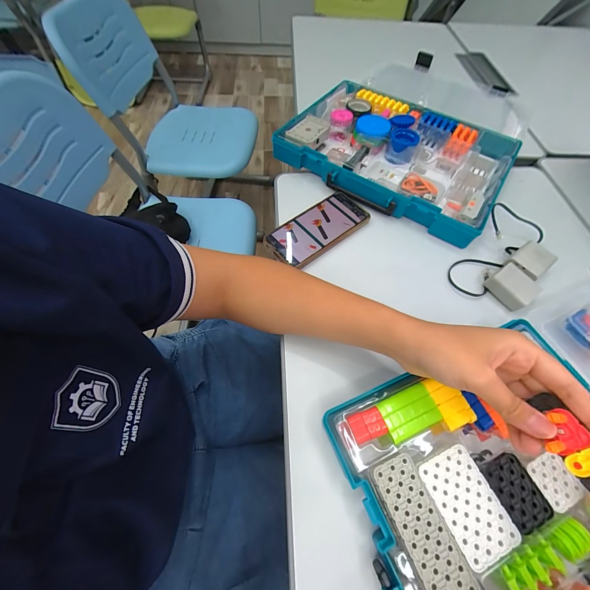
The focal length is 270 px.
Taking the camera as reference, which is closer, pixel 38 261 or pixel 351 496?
pixel 38 261

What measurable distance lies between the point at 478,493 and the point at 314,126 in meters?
0.525

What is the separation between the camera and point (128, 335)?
0.211m

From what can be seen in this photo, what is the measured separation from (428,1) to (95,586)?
1793mm

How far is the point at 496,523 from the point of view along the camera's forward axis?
217 mm

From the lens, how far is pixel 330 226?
15.85 inches

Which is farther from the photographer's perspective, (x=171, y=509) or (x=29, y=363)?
(x=171, y=509)

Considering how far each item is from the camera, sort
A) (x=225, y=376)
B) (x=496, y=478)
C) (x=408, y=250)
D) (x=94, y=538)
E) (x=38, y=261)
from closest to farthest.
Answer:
1. (x=38, y=261)
2. (x=94, y=538)
3. (x=496, y=478)
4. (x=408, y=250)
5. (x=225, y=376)

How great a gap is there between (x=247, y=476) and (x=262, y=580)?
11.1 centimetres

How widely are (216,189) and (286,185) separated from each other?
0.974 meters

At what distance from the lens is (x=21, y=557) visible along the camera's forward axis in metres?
0.146

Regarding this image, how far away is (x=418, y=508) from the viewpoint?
0.726ft

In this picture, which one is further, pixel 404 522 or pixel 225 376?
pixel 225 376

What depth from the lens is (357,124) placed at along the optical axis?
460 millimetres

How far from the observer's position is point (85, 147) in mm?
590

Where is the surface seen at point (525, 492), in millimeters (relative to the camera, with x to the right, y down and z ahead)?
(197, 168, 226)

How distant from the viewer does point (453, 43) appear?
643 millimetres

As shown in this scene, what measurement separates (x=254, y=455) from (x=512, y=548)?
328 millimetres

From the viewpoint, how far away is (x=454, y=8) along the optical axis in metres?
0.988

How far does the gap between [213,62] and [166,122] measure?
1003 mm

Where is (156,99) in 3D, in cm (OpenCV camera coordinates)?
(-77.2, -109.1, 148.4)

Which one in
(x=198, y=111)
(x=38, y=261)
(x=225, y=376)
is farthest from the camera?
(x=198, y=111)

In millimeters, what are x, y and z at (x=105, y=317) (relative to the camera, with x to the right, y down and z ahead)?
(-135, 16, 189)
